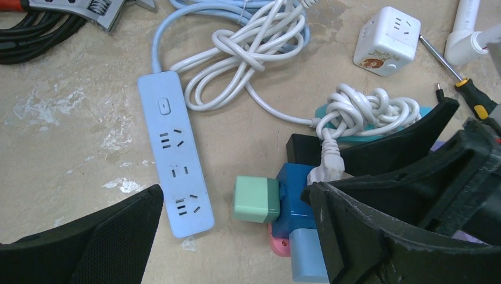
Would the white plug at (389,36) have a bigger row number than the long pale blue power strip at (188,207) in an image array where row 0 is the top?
no
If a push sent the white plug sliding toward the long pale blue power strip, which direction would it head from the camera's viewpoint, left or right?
left
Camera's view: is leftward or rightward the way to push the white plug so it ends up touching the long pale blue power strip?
leftward
